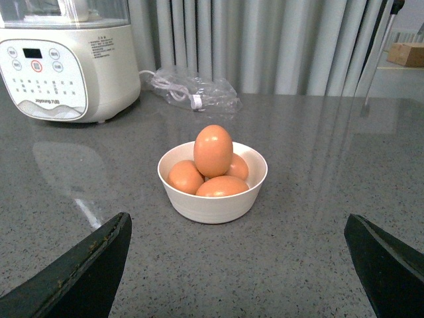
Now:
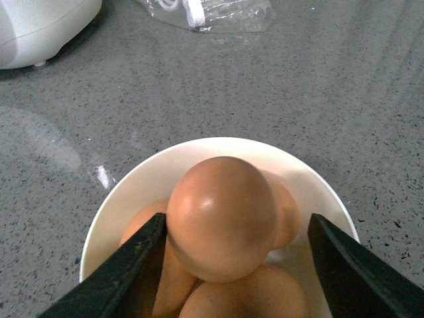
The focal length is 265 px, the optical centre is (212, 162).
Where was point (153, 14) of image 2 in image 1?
[169, 102]
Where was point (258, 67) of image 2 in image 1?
[232, 128]
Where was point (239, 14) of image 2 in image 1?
[221, 103]
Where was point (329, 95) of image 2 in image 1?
[270, 140]
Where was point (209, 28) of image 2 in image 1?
[204, 109]
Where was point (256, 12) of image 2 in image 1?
[231, 103]
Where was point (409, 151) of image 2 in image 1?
[307, 161]
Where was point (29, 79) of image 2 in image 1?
[95, 128]
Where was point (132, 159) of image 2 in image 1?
hidden
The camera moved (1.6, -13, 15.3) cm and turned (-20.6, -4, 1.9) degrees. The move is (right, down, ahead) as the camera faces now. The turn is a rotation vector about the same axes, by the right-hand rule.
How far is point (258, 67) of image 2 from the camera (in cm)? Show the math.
Match in image 1: (232, 128)
Lens distortion: small
With the camera's turn undone = (232, 128) rotated by (20.6, 4, -1.9) degrees = (252, 20)
Disparity in y = 20 - 67 = -47 px
Pixels from centre = 20 - 162 = -142 px
Depth = (focal length * move down - pixels from centre * move ahead) / disparity = (265 * (-13) - (-142) * 15.3) / (-47) = (-3445 - (-2172.6)) / (-47) = -1272.4 / (-47) = 27.1 cm
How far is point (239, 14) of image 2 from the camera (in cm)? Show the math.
Match in image 1: (221, 103)
Lens distortion: small
With the camera's turn undone = (221, 103) rotated by (20.6, 4, -1.9) degrees = (239, -12)
Disparity in y = -12 - 14 = -26 px
Pixels from centre = -12 - 162 = -174 px
Depth = (focal length * move down - pixels from centre * move ahead) / disparity = (265 * (-13) - (-174) * 15.3) / (-26) = (-3445 - (-2662.2)) / (-26) = -782.8 / (-26) = 30.1 cm
